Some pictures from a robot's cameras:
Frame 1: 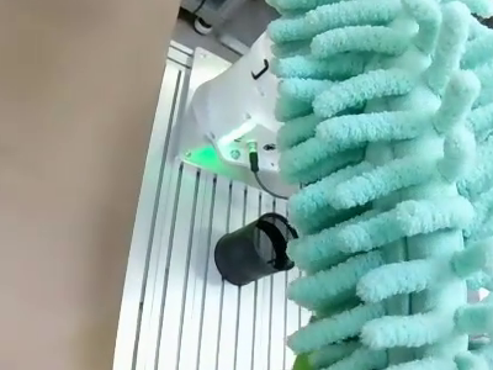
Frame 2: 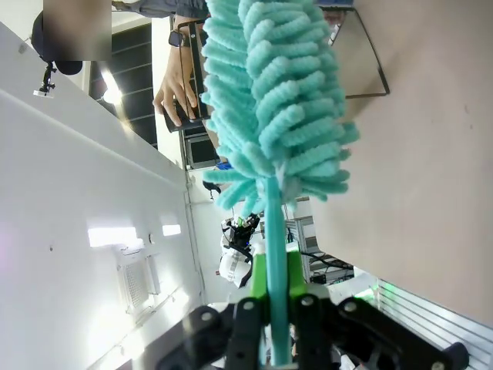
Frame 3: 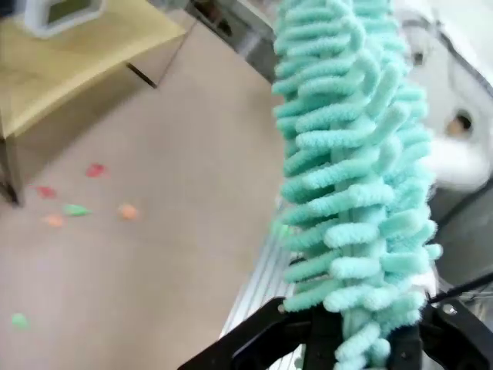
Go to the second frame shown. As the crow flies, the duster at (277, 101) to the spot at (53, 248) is 222.6 centimeters.
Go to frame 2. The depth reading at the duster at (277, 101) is 11.9 centimeters.
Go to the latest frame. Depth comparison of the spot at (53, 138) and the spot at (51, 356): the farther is the spot at (53, 138).
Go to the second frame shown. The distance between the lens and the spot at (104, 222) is 261.4 centimeters.
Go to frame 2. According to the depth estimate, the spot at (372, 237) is 60.9 centimeters from the camera.
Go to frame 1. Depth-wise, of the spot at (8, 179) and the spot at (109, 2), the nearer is the spot at (8, 179).
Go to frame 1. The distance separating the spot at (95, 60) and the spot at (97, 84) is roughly 2.0 centimeters.
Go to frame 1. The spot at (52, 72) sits 29.0 centimeters from the camera.
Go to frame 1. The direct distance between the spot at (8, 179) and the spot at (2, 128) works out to 3.4 centimeters.
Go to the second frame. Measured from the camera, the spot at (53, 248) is 176.2 centimeters away.
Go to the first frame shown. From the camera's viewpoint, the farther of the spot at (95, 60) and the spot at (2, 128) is the spot at (95, 60).
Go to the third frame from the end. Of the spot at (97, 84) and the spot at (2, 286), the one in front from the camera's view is the spot at (2, 286).
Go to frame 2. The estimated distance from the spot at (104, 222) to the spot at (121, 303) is 86.8 centimeters.
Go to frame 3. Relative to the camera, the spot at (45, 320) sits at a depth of 24.8 centimeters.
